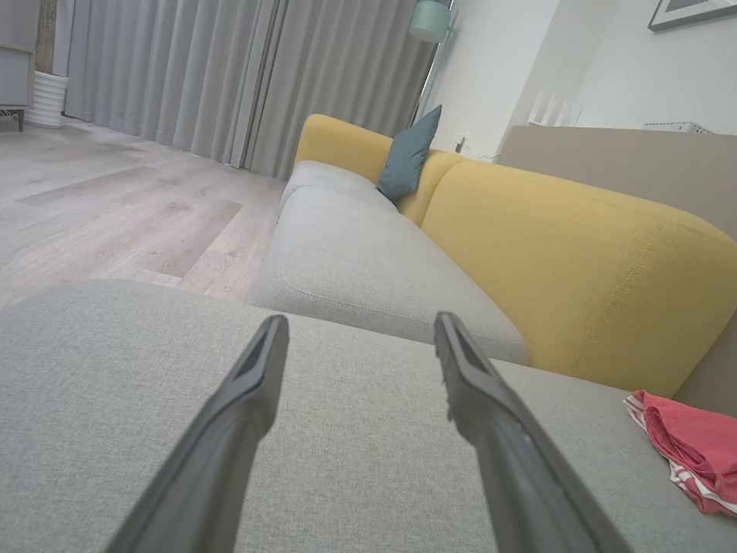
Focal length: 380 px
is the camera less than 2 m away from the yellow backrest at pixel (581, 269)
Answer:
yep
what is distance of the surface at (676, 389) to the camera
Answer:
about 0.79 m
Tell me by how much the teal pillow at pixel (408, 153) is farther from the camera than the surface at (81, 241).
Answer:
about 0.69 m
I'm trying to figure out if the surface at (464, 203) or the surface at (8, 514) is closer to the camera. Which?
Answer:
the surface at (8, 514)
